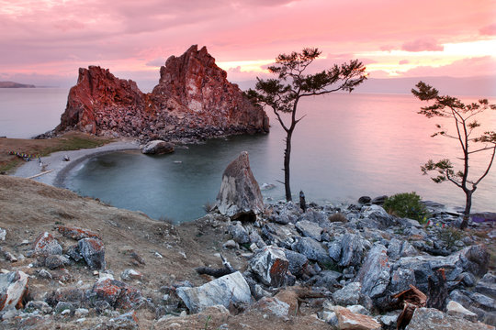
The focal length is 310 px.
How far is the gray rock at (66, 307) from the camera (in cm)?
551.2
